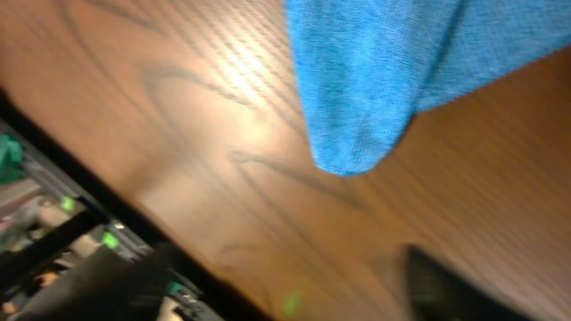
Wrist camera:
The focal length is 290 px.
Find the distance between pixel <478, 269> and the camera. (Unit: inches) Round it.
Around 8 inches.

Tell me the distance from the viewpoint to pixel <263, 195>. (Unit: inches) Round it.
Estimated at 10 inches.

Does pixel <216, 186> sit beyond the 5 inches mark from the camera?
yes

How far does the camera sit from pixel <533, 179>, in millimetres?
Estimated at 159 millimetres.

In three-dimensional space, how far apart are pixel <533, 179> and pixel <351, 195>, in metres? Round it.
Approximately 0.10 metres.

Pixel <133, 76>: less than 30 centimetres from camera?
yes

